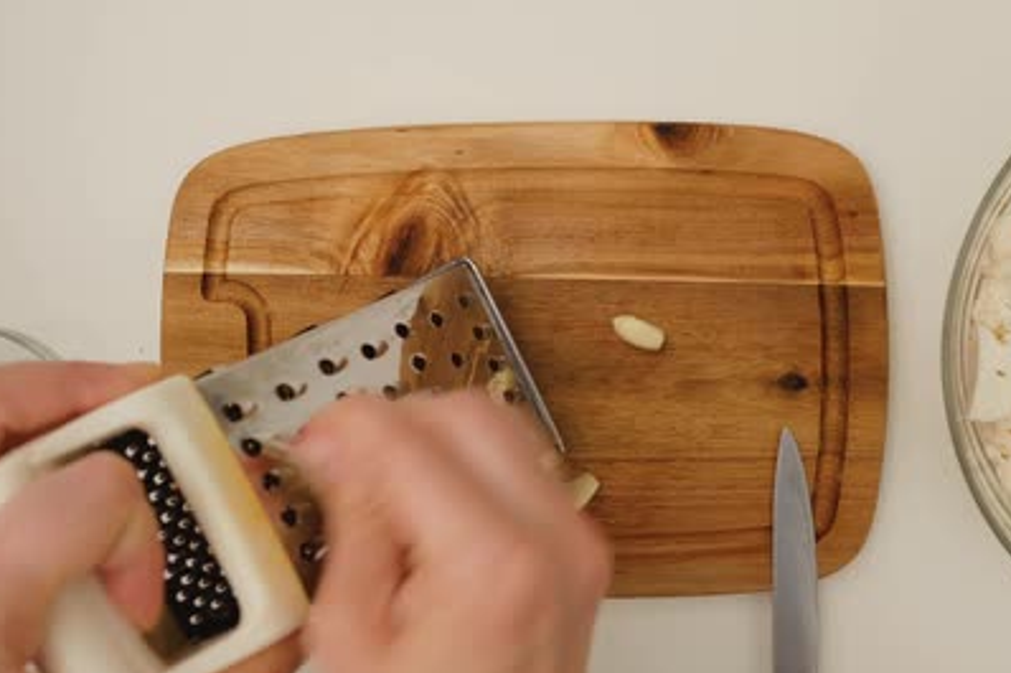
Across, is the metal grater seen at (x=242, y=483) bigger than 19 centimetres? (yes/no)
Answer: No
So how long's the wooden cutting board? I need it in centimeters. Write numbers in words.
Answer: Thirty-five centimetres
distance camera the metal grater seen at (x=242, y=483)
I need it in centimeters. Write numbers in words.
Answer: Fifty-two centimetres
